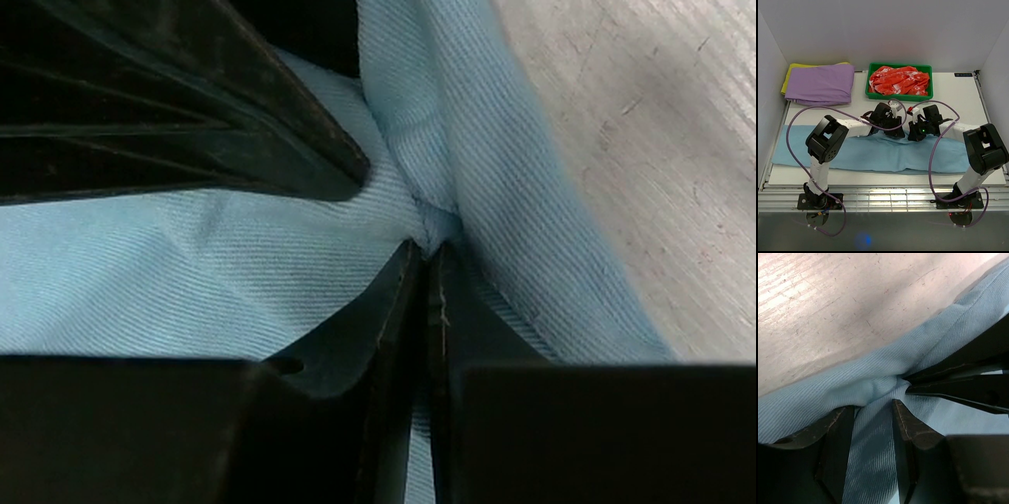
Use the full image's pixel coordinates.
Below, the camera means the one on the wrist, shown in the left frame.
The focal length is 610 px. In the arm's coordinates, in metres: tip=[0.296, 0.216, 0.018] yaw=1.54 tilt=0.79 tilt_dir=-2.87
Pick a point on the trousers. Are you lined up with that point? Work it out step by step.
Trousers: at (158, 259)
Going straight down, the gripper lands at: (429, 256)
Offset right in the picture ≈ -0.081 m
Offset up in the picture ≈ -0.007 m
Picture right, in the arm's axes = (cos(yaw), sin(yaw)) = (cos(1.54), sin(1.54)) = (0.031, 1.000)
Picture up, in the arm's axes = (-sin(yaw), cos(yaw)) = (-1.000, 0.031)
Move = offset right × picture right + offset up × picture up = -0.081 × (0.031, 1.000) + (-0.007) × (-1.000, 0.031) = (0.004, -0.081) m
New position = tip + move = (0.296, 0.216) + (0.004, -0.081) = (0.300, 0.135) m
Length of the move = √(0.004² + (-0.081)²) = 0.081 m
Lined up (within 0.02 m)? 0.081 ≥ 0.02, so no
